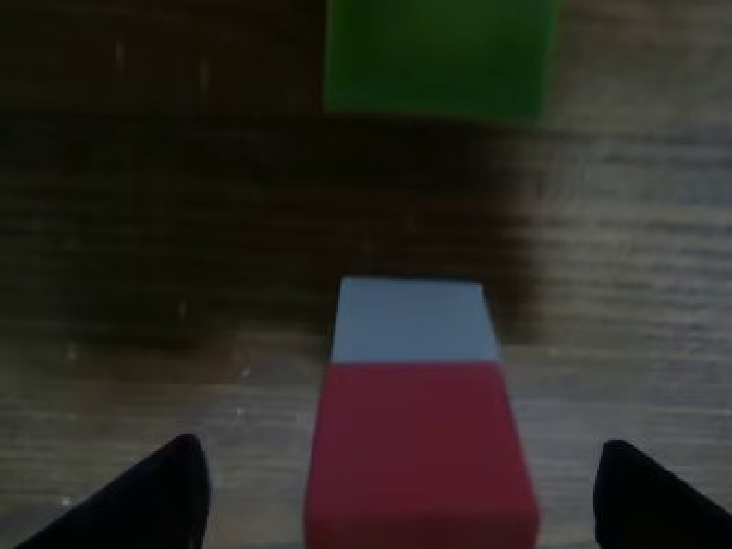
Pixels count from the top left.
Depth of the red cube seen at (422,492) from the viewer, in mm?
Approximately 65 millimeters.
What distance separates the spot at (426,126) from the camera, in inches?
It's about 3.8 inches away.
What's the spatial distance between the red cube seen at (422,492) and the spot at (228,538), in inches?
Straight line: 3.7 inches.
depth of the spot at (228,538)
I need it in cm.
Depth: 14.3 centimeters.
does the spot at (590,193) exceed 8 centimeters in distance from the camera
Yes.
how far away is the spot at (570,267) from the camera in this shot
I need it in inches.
It's 4.3 inches away.
